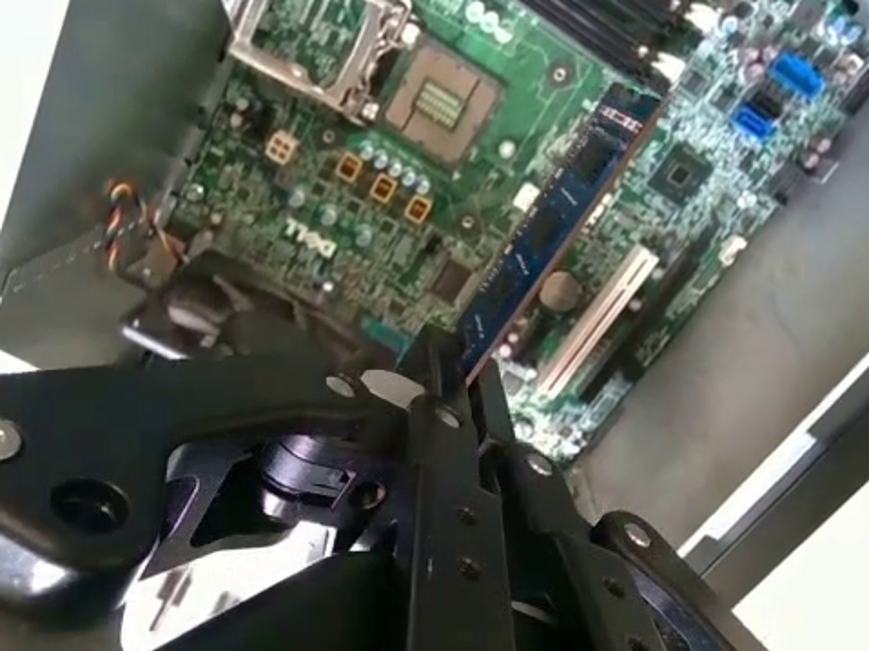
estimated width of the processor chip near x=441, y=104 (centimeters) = 4.1
